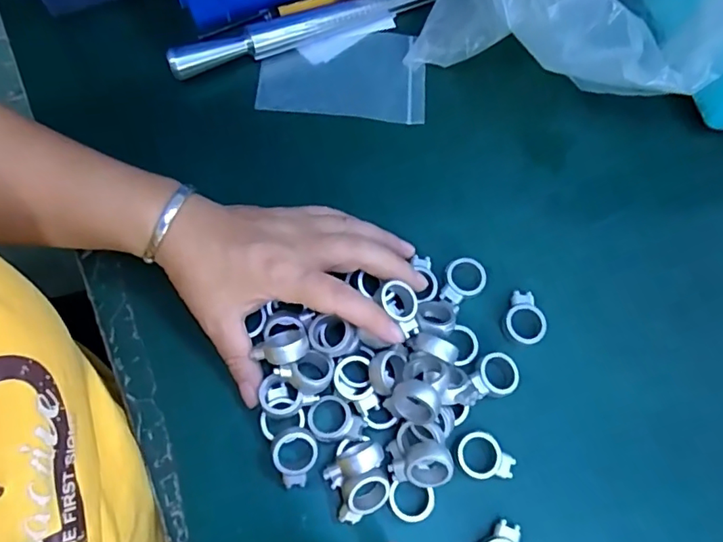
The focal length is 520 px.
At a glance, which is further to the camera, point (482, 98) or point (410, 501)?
point (482, 98)

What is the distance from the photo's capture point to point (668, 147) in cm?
39.7

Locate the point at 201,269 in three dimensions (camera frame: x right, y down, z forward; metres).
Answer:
(-0.091, -0.001, 0.293)

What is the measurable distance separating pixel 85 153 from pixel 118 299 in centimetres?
9.2

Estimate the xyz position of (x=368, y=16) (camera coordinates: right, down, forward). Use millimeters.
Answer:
(5, -196, 405)

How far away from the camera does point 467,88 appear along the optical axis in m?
0.389

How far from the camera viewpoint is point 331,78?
0.393 m

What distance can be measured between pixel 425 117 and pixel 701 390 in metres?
0.260

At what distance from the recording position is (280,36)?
15.28 inches

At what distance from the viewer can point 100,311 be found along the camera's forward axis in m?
0.328

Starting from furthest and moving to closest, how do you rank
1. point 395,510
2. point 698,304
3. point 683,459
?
1. point 698,304
2. point 683,459
3. point 395,510

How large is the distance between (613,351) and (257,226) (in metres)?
0.242

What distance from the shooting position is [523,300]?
0.341m

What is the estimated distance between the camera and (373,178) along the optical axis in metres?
0.392

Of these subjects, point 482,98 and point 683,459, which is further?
point 482,98

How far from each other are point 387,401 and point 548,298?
13.3cm

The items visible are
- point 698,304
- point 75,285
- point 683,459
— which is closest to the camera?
point 683,459

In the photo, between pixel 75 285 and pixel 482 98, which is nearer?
pixel 482 98

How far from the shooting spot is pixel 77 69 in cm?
42.8

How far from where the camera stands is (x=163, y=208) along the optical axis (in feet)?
0.971

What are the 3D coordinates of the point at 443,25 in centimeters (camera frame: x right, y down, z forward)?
(6.2, -18.7, 40.1)

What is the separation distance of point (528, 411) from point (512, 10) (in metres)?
0.235
